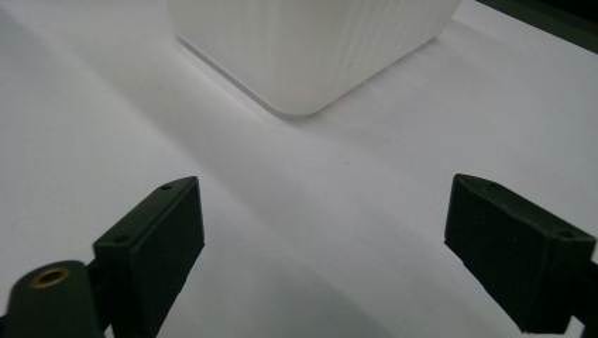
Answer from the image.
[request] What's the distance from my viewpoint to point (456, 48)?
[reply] 0.290 m.
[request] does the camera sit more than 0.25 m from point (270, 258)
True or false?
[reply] False.
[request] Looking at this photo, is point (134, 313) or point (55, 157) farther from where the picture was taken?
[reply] Point (55, 157).
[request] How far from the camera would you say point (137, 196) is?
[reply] 0.139 m.
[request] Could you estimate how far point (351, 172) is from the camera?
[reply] 0.171 m.
